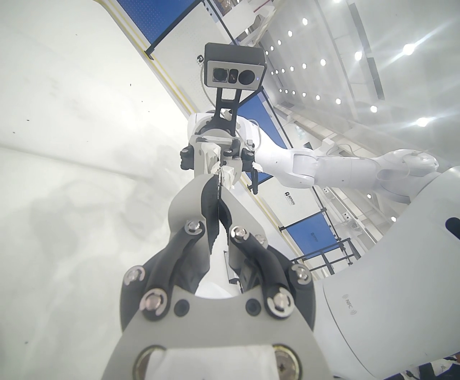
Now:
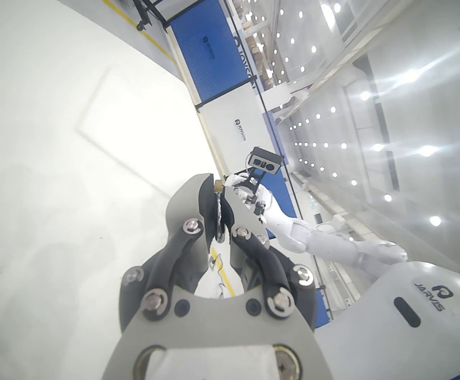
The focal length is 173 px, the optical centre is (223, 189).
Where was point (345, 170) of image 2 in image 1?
[328, 89]
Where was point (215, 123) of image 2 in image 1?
[174, 68]
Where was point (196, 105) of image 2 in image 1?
[146, 51]
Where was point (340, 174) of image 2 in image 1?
[323, 95]
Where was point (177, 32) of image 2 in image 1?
out of view
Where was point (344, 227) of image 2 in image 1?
[334, 149]
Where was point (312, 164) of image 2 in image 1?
[293, 92]
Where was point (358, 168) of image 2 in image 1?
[341, 84]
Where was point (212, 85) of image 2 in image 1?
[157, 20]
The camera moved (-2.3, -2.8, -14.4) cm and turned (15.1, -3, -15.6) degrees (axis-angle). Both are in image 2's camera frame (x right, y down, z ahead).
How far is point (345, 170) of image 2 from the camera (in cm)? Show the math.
In image 1: (328, 89)
Lens distortion: small
Without the rotation = (328, 89) rotated by (-15.1, 3, 15.6) degrees = (347, 170)
Parallax in x = 347 - 345 = 2 px, too small to triangulate
Depth by eye ~ 567.2 cm
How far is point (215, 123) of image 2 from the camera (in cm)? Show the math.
In image 1: (174, 68)
Lens distortion: small
Without the rotation = (174, 68) rotated by (-15.1, 3, 15.6) degrees = (213, 121)
Parallax in x = 213 - 215 = -2 px, too small to triangulate
Depth by eye ~ 324.6 cm
